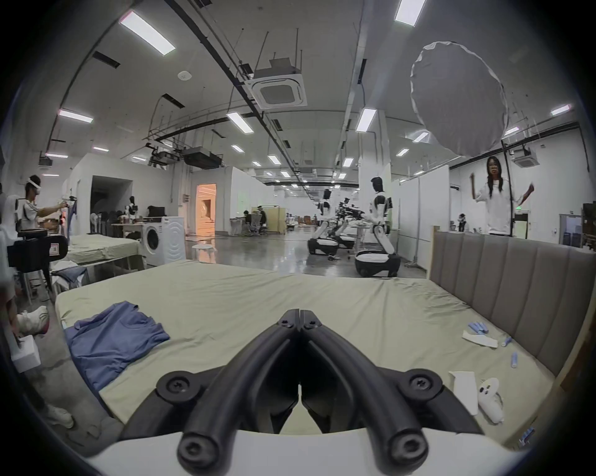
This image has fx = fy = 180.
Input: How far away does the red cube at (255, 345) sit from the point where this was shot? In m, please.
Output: Can't see any red cube
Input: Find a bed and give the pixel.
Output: (289, 300)
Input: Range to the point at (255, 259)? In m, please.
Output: 3.81 meters
